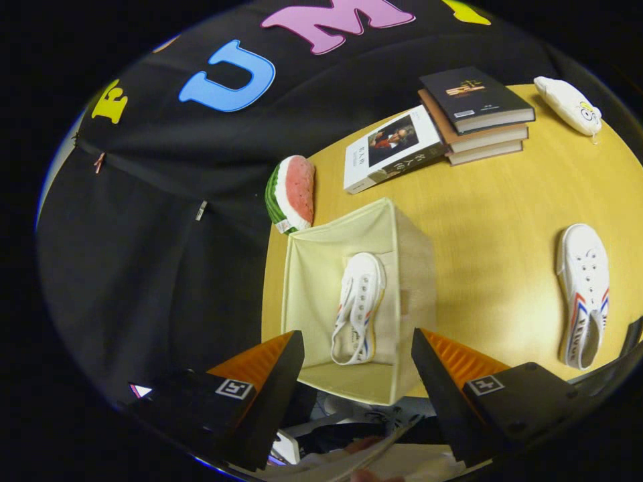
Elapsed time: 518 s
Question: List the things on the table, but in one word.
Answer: Assorted

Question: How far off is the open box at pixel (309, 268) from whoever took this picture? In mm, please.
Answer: Roughly 385 millimetres.

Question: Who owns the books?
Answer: Can't tell from the photo.

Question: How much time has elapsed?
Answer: 518 s

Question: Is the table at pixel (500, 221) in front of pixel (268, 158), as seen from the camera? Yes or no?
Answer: Yes.

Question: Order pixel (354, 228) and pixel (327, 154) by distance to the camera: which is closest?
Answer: Pixel (354, 228).

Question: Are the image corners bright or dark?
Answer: Dark, nearly black.

